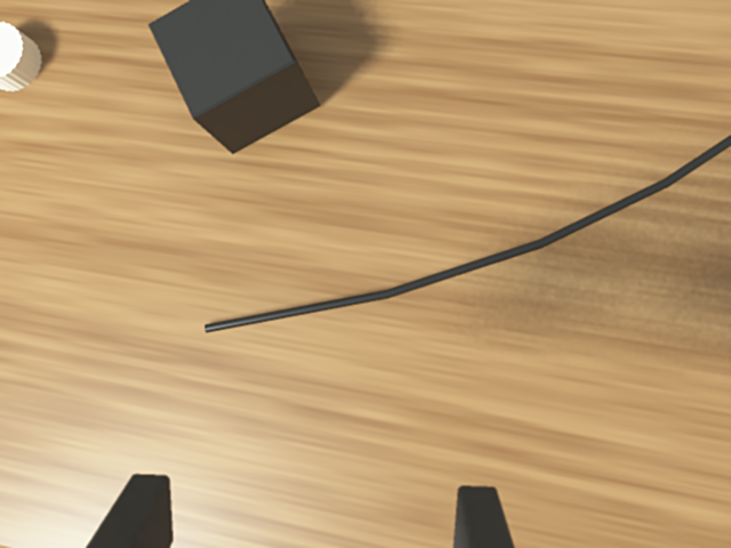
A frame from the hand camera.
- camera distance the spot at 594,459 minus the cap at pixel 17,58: -0.044 meters
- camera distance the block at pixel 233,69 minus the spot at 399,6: -0.040 meters
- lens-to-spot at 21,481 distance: 0.271 meters
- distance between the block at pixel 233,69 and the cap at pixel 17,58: 0.118 meters
